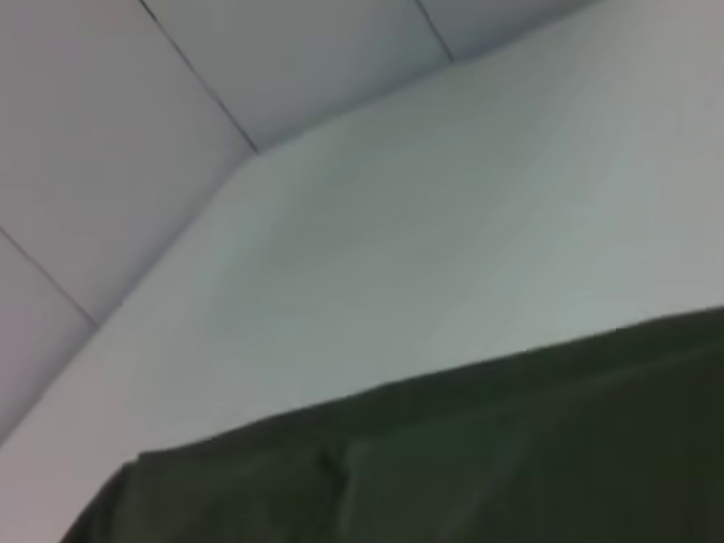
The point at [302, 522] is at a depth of 484 millimetres.
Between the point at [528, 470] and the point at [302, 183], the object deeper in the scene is the point at [302, 183].
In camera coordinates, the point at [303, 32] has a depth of 1099 millimetres.
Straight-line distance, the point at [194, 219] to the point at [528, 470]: 875 millimetres.
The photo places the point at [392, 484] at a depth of 459 millimetres.
